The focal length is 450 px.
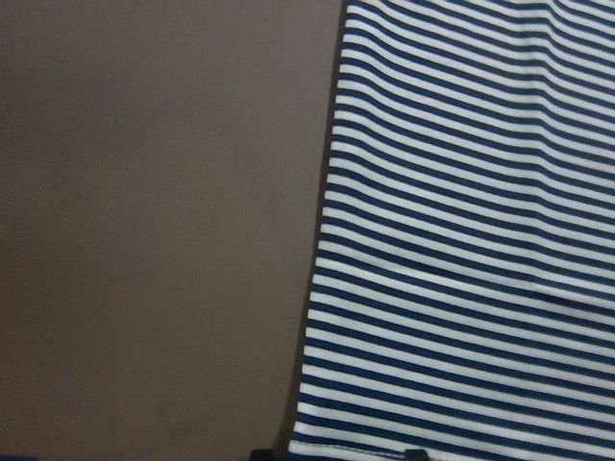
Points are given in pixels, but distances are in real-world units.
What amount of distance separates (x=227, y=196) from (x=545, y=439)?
15.5cm

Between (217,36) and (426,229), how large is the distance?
0.368 feet

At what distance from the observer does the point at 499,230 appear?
0.607 ft

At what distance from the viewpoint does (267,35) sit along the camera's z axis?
17.7cm

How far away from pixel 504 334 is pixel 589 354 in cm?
3.9

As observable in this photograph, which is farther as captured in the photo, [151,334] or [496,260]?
[496,260]

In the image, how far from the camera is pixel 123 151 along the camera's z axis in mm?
166

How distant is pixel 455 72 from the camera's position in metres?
0.195

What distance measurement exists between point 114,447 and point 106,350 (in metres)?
0.033

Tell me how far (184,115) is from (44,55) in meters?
0.056

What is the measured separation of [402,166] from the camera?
0.182 meters

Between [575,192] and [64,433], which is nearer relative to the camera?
[64,433]

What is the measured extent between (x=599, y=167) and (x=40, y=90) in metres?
0.231

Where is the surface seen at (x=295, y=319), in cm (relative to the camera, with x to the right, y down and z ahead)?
(-0.5, 3.2, 16.6)

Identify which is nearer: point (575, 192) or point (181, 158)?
point (181, 158)

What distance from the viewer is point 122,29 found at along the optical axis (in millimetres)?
171

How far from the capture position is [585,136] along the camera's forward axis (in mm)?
199

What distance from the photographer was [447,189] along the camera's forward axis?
184 mm

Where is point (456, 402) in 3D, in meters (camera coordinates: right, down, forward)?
(0.057, 0.065, 0.170)

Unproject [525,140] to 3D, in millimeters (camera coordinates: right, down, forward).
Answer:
(94, -40, 193)

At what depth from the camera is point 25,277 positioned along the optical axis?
156mm
